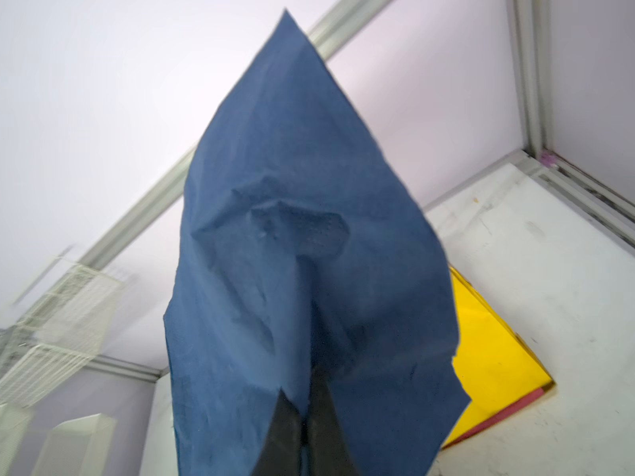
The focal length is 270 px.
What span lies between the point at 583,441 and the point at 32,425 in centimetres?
103.0

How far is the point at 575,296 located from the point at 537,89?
30.6cm

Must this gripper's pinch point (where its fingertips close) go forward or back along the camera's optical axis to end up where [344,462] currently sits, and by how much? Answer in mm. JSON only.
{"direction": "back", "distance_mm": 37}

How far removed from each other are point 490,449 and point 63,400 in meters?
0.947

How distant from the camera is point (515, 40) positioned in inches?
15.96

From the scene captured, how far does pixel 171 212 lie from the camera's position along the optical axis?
47.7 centimetres

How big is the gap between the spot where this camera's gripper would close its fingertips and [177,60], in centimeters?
39.6

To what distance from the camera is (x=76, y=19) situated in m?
0.284

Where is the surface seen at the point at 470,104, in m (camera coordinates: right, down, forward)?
(0.259, -0.213, 0.467)

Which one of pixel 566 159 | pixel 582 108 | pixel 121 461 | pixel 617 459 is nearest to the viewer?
pixel 617 459

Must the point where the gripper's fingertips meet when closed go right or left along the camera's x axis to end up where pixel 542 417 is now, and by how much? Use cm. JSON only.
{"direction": "right", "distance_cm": 28.2}

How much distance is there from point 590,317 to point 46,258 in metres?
0.893

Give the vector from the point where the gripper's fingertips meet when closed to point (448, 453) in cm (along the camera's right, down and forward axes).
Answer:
(18.3, 22.7, 28.8)

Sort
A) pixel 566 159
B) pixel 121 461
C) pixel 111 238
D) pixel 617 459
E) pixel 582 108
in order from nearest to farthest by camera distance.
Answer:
pixel 617 459, pixel 582 108, pixel 111 238, pixel 566 159, pixel 121 461

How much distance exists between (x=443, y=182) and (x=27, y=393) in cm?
92.0

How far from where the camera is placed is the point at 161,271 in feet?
1.897

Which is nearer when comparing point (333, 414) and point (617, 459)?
point (333, 414)

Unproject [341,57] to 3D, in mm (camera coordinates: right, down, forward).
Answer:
(32, -238, 374)

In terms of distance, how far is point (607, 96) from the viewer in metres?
0.371

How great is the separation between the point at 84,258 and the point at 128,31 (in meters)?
0.405

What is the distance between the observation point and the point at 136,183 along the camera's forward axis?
1.401ft

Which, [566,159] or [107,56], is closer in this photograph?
[107,56]

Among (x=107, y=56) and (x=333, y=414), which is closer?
(x=333, y=414)

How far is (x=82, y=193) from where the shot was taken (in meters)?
0.419

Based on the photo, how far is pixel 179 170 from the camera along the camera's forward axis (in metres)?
0.414

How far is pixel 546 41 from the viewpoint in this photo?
15.53 inches

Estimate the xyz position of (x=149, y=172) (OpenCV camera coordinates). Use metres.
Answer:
(-0.278, -0.101, 0.420)
